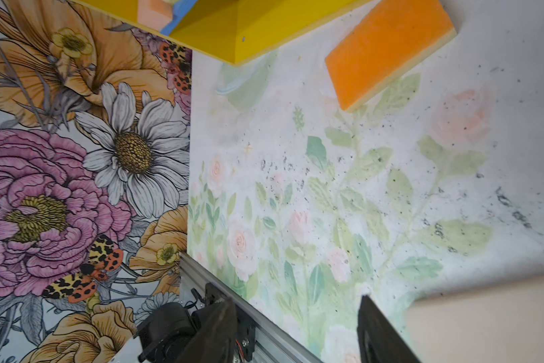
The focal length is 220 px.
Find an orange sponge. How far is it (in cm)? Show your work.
Pixel: (388, 40)
Endpoints: (365, 16), (406, 72)
Size in pixels = sqrt((406 - 365)**2 + (72 - 16)**2) = 69 px
Real size ~ 7.3 cm
Distance from the camera = focal length * real size / size in pixels = 220 * 7.3 / 69 = 23.3 cm
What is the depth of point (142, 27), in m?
0.348
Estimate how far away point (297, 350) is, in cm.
32.9
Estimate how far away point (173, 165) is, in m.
0.676
